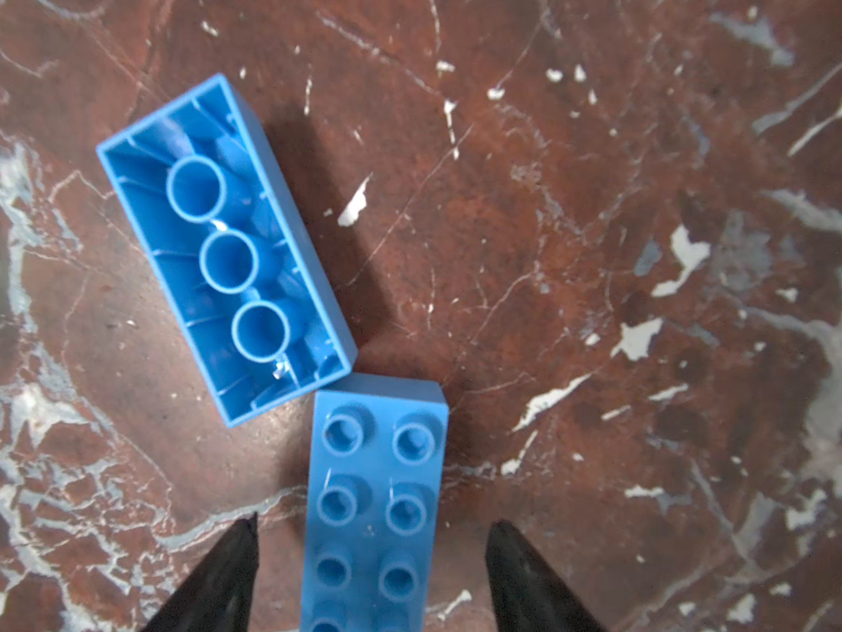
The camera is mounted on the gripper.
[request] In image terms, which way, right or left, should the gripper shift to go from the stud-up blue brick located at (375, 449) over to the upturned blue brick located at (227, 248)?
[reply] left
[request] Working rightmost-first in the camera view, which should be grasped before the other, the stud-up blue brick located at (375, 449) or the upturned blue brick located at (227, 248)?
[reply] the stud-up blue brick
